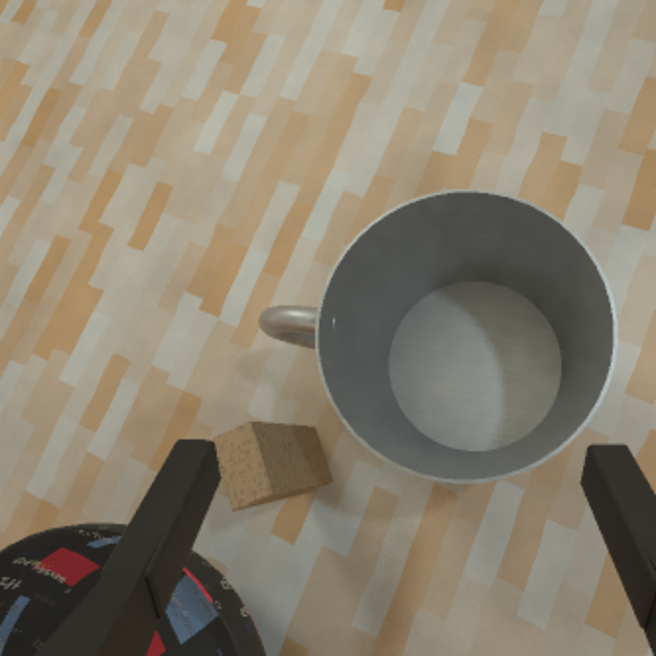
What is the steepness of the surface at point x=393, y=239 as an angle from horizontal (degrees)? Approximately 86 degrees
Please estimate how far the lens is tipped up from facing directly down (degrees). Approximately 22 degrees
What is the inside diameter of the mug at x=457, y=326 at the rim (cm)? Approximately 9.3 centimeters
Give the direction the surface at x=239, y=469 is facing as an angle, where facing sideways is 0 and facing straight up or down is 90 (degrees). Approximately 90 degrees
